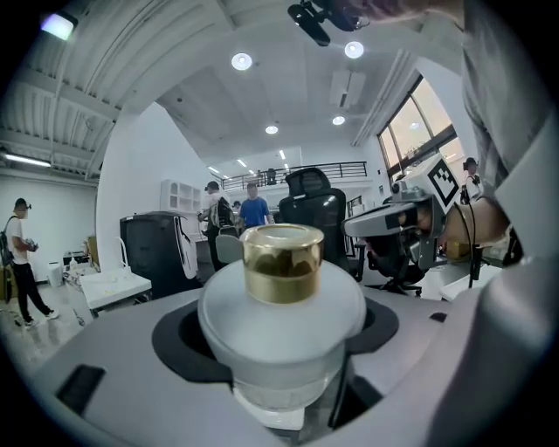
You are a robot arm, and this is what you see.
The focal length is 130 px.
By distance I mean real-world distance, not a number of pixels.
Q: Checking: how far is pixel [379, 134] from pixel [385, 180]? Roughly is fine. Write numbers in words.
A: Two hundred sixteen centimetres.
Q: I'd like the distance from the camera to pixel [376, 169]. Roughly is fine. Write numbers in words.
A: Four hundred ninety-one centimetres.
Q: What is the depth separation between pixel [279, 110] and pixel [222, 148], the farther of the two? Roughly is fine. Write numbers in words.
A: One hundred seventy-five centimetres.
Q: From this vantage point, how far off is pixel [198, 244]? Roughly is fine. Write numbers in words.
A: Two hundred seventy-four centimetres.
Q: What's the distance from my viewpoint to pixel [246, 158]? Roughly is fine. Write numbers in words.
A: Six hundred seventy-three centimetres.
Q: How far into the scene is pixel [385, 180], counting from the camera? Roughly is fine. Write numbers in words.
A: Four hundred fifty centimetres.
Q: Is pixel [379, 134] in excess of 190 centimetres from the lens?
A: Yes.
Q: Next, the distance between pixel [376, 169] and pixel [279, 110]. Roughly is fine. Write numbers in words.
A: Five hundred four centimetres.
